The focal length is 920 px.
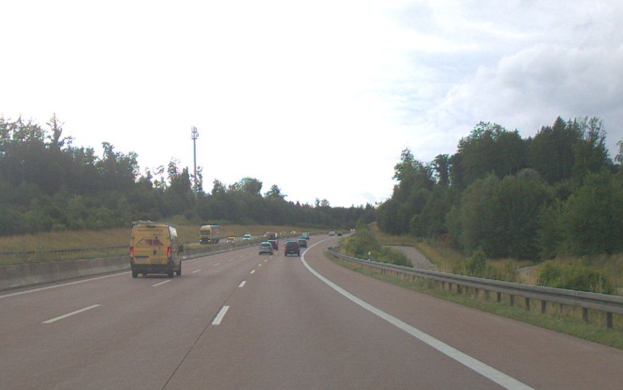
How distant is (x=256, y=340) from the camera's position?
15.3 m

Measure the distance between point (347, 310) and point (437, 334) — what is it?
22.7ft

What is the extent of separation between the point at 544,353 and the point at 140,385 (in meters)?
6.54

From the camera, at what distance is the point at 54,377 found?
35.7 feet

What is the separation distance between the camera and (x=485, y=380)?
10840mm

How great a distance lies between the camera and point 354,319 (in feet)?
66.5

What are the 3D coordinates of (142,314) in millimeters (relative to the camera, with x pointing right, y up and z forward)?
(-3939, -2650, 21128)

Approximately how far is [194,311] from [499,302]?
27.0 ft

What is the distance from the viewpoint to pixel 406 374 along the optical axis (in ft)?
37.3

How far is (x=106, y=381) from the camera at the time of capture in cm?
1052

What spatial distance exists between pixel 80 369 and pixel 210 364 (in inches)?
67.1

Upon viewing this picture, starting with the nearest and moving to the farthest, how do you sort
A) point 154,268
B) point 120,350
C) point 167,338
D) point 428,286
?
point 120,350
point 167,338
point 428,286
point 154,268

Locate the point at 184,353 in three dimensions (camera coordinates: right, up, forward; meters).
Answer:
(-1.88, -2.22, 13.40)

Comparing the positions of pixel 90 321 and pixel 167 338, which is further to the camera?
pixel 90 321

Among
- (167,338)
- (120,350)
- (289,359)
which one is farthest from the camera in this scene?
(167,338)

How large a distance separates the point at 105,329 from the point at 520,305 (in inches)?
424

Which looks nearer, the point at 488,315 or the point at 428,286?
the point at 488,315

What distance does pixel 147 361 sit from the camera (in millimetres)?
12450

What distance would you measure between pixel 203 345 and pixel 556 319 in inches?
327

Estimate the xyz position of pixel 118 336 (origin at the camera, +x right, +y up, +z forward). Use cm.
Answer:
(-340, -237, 1601)

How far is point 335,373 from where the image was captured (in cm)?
1138

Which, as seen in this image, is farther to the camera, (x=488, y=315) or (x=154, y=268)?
(x=154, y=268)

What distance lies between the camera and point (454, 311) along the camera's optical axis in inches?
914
